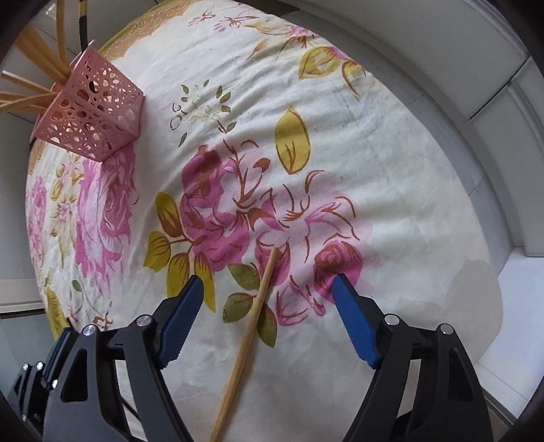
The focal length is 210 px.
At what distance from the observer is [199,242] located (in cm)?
13.8

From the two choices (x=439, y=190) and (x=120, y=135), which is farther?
(x=120, y=135)

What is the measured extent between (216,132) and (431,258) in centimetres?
17.4

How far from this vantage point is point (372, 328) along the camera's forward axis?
7.0cm

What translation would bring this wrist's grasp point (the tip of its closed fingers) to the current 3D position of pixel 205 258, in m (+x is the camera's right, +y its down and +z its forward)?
(-0.043, -0.014, 0.006)

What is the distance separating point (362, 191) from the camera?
0.386 ft

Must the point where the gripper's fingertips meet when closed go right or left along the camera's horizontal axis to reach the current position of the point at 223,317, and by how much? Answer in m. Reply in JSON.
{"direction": "left", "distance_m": 0.031}

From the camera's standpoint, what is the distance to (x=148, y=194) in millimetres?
152

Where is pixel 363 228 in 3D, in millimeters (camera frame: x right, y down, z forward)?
(57, 2, 116)

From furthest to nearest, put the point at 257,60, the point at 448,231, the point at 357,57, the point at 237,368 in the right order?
the point at 357,57, the point at 257,60, the point at 237,368, the point at 448,231

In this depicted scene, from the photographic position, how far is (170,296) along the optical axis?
5.45 inches

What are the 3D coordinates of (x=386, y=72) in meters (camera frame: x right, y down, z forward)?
(0.350, -0.453, 0.425)

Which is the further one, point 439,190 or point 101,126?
point 101,126

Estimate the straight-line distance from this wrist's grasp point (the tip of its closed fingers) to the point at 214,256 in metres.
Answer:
0.040

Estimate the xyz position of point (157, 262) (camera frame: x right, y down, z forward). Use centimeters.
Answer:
(-8.5, 2.9, 14.4)

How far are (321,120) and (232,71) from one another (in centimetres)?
9.6

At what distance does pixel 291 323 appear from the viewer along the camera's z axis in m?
0.120

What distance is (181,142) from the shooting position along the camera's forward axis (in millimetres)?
150

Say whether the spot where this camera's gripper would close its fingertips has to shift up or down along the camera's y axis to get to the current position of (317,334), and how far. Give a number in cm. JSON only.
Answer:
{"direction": "down", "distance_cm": 3.2}

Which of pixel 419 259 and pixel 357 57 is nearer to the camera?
pixel 419 259

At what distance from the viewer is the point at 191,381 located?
12.8cm

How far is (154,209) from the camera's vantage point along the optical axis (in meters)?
0.148

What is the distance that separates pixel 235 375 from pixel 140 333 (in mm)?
92

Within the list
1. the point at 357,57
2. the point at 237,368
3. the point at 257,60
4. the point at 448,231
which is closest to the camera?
the point at 448,231

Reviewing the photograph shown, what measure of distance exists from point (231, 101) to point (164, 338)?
0.534ft

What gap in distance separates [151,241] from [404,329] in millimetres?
171

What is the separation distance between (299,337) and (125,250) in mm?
156
